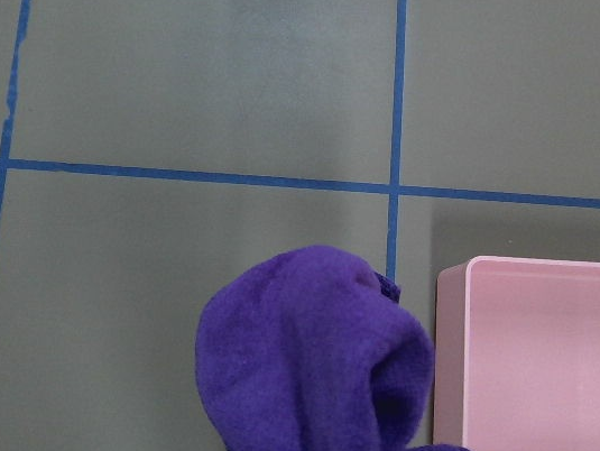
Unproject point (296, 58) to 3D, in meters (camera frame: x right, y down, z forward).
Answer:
(-0.004, -0.179, 0.556)

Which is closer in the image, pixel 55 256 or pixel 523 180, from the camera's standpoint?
pixel 55 256

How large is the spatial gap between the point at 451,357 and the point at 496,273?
117 millimetres

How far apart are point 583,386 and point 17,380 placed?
1.867 ft

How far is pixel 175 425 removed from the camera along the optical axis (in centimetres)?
51.1

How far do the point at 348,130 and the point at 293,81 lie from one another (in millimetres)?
79

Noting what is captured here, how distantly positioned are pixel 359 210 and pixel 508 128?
188 millimetres

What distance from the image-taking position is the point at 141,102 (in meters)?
0.540

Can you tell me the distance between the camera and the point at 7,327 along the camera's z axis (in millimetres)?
510

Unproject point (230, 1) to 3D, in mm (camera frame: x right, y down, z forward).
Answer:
(-75, -242, 557)

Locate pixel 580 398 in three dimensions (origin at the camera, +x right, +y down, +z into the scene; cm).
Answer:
(28.8, 17.8, 53.6)

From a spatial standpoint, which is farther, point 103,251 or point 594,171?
point 594,171

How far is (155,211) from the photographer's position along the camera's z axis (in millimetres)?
530

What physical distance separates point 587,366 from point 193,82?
0.507m

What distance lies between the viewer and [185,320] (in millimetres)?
522

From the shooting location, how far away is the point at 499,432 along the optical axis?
52.6 cm

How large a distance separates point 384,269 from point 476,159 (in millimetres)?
156

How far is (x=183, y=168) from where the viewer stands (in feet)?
1.760

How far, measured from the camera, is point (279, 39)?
1.826ft

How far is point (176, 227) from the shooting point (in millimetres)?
530
